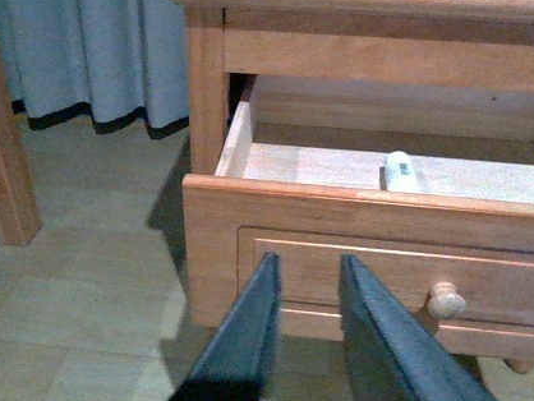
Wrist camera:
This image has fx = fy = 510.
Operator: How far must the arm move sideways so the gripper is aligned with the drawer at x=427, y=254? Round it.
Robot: 10 cm right
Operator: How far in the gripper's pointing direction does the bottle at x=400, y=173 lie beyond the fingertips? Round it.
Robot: 34 cm
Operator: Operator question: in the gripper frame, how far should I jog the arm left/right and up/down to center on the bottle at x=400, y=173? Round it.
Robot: 13 cm right, then 18 cm down
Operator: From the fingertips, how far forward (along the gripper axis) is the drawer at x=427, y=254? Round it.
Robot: 19 cm
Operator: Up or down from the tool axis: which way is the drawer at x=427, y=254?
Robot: down
